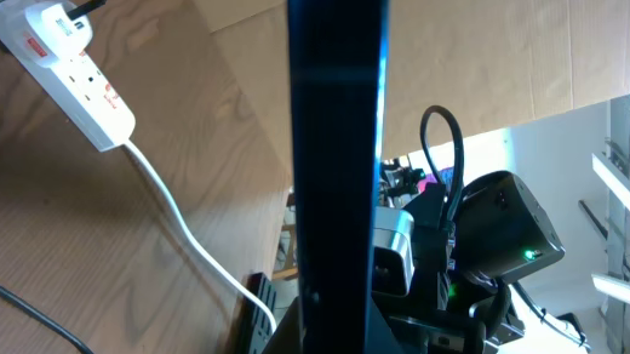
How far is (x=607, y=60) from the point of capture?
708 mm

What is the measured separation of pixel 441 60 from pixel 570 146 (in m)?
3.48

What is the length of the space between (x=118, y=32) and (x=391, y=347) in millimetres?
588

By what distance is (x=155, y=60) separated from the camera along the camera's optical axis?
599 millimetres

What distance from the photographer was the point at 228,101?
31.30 inches

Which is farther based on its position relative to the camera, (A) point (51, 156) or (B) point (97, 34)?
(B) point (97, 34)

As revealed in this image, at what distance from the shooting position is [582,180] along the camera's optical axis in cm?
367.0

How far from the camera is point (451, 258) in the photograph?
0.836 ft

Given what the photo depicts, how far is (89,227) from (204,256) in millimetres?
179

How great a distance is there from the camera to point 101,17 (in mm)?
515

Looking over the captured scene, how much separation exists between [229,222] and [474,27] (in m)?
0.56

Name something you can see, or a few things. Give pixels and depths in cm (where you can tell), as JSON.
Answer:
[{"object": "phone", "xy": [336, 141], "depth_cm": 5.0}, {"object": "black lead", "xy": [93, 4], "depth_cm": 38.1}, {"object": "socket", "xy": [73, 57], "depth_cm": 41.7}, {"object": "white cord", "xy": [188, 232]}]

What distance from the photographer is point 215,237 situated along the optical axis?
614mm

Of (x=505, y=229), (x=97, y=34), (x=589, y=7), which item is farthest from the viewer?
(x=589, y=7)

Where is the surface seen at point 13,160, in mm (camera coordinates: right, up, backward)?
(-264, 14, -357)

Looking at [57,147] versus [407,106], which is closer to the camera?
[57,147]

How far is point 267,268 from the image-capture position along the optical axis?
74.8 centimetres

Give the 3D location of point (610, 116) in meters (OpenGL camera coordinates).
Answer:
(2.627, 0.534, -3.335)
